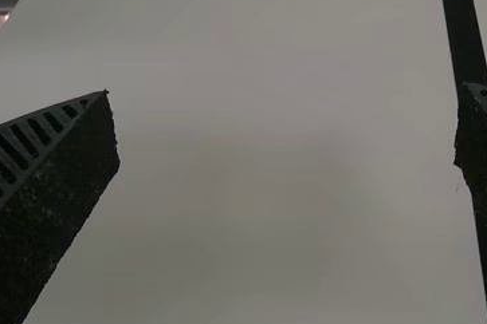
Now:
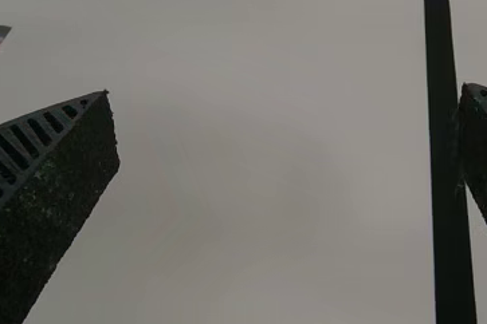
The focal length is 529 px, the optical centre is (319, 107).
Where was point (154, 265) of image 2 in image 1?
[183, 201]
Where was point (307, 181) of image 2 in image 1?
[330, 109]
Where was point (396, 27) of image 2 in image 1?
out of view
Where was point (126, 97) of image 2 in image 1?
[140, 48]
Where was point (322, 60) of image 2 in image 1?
out of view
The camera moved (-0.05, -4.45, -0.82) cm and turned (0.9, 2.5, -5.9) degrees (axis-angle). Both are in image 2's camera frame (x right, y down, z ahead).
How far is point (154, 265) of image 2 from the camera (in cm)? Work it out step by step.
Match in image 1: (183, 201)
Lens distortion: small
With the camera's turn undone = (183, 201) rotated by (-0.9, -2.5, 5.9) degrees = (148, 195)
Parallax in y = 195 - 265 = -70 px
Pixels from centre = 195 - 107 = 88 px
Depth = (focal length · move down - pixels from centre · move ahead) / parallax = (529 · (-4.45) - 88 · (-0.82)) / (-70) = (-2354.05 - (-72.16)) / (-70) = -2281.89 / (-70) = 32.6 cm
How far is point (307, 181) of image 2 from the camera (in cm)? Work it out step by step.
Match in image 1: (330, 109)
Lens distortion: small
With the camera's turn undone = (330, 109) rotated by (-0.9, -2.5, 5.9) degrees = (306, 117)
Parallax in y = 117 - 181 = -64 px
Pixels from centre = 117 - 107 = 10 px
Depth = (focal length · move down - pixels from centre · move ahead) / parallax = (529 · (-4.45) - 10 · (-0.82)) / (-64) = (-2354.05 - (-8.2)) / (-64) = -2345.85 / (-64) = 36.7 cm
